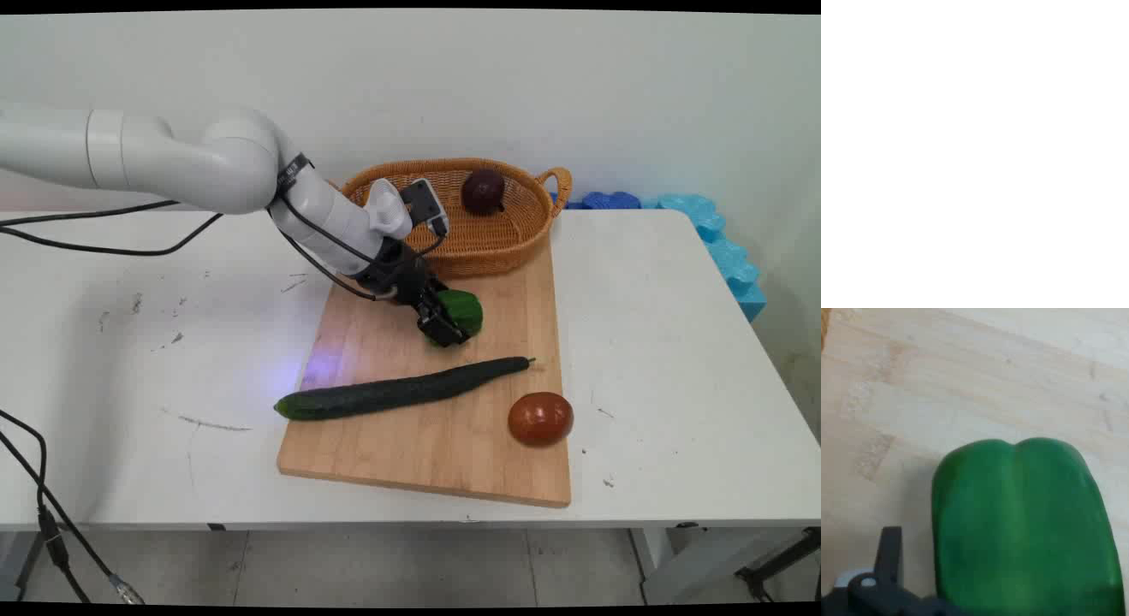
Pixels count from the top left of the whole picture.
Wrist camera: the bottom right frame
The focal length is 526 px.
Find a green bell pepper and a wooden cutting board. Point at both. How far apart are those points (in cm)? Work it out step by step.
Green bell pepper: pixel (1023, 523), depth ≈ 17.5 cm
Wooden cutting board: pixel (958, 375), depth ≈ 25.3 cm
Offset across the image ≈ 6.7 cm
Depth offset = 25.3 − 17.5 = 7.8 cm
Distance = √(offset across the image² + depth offset²) = √(6.7² + 7.8²) = 10.3 cm
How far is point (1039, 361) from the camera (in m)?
0.255
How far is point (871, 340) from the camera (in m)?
0.259
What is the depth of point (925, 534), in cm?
22.5
